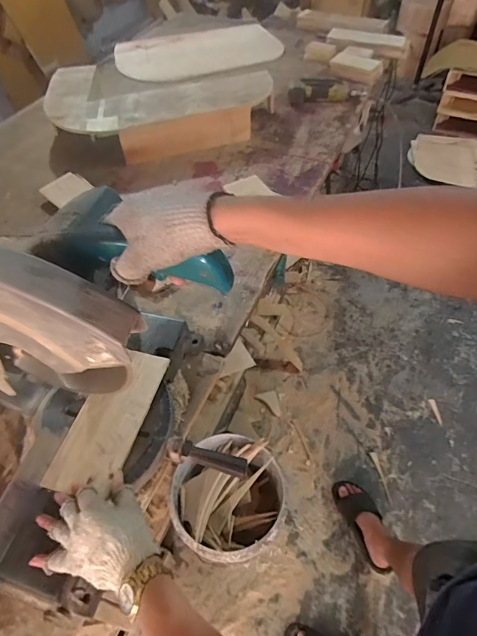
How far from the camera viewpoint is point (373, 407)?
145.4 centimetres

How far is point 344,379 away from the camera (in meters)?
1.522

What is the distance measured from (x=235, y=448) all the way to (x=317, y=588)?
451mm

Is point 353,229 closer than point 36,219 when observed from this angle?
Yes

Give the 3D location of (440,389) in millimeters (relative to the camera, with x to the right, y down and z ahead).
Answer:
(712, 251, 1469)

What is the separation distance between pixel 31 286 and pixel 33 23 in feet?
6.534

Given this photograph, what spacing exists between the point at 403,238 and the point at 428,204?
0.097ft

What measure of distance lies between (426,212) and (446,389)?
134.6 cm

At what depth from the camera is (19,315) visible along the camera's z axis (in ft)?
1.237

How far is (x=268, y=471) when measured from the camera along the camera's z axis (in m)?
1.118

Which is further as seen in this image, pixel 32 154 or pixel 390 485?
pixel 390 485

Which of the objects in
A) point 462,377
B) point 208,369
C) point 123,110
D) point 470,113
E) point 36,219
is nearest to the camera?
point 208,369

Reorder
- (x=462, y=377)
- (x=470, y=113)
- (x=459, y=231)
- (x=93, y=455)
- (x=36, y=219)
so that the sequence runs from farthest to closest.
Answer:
(x=470, y=113) → (x=462, y=377) → (x=36, y=219) → (x=93, y=455) → (x=459, y=231)

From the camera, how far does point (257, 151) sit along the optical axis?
1.159 meters

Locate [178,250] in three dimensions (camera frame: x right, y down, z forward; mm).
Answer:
(-54, -61, 359)

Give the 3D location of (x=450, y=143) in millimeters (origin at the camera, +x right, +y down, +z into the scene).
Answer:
(1134, -937, 2177)

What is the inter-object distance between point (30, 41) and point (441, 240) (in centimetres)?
214.1

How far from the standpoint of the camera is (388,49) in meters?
1.438

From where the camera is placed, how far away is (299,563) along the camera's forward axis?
3.917ft

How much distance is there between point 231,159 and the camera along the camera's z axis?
1155 millimetres

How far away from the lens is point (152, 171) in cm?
112.0

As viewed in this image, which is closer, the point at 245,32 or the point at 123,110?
the point at 123,110

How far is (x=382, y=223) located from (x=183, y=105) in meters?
1.000
